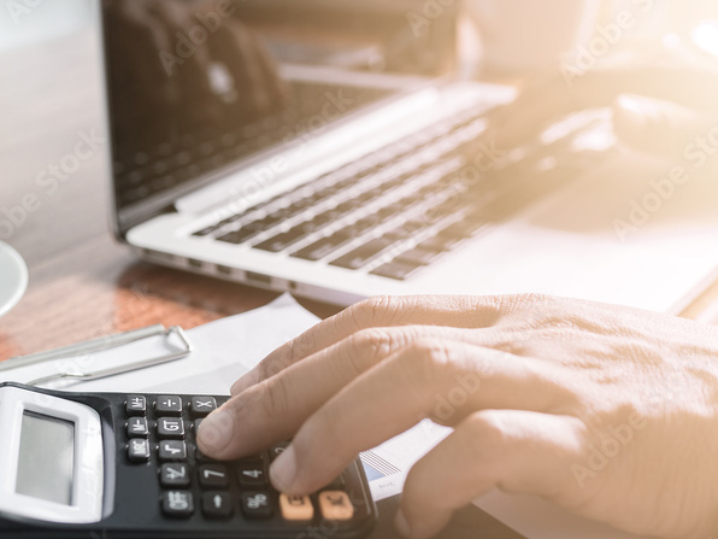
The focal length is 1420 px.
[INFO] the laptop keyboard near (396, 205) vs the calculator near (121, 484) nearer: The calculator.
